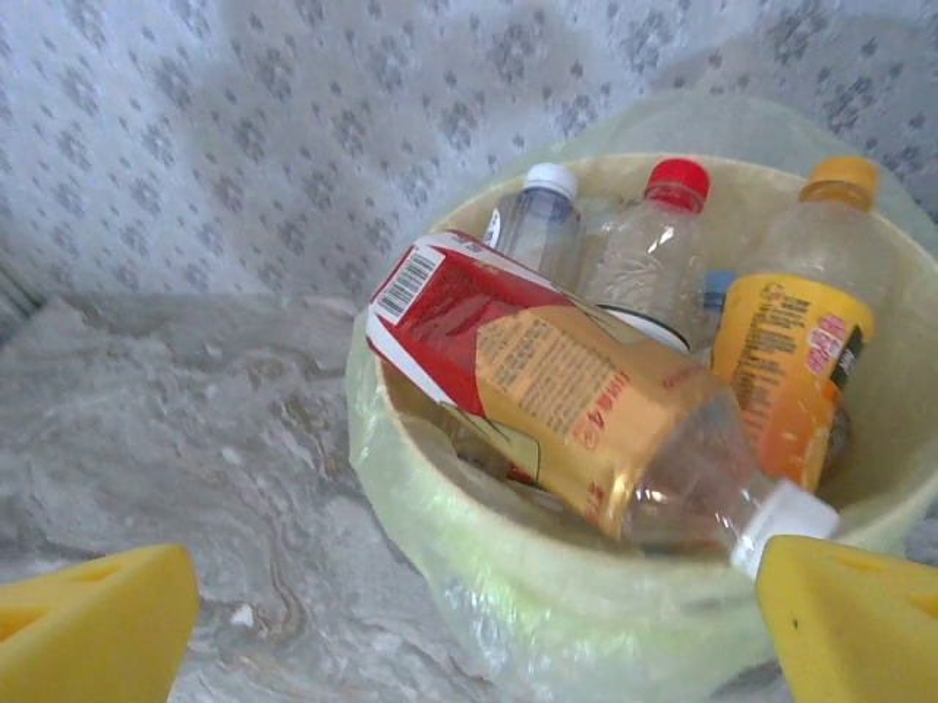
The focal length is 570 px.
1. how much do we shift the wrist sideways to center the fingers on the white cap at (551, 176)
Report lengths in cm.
4.7 centimetres right
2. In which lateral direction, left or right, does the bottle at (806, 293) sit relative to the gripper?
right
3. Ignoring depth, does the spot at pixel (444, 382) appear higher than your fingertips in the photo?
yes
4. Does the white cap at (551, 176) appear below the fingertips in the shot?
no
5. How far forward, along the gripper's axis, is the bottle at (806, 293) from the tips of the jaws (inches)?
roughly 6.2 inches
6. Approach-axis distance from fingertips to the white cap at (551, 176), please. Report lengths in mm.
roughly 275 millimetres
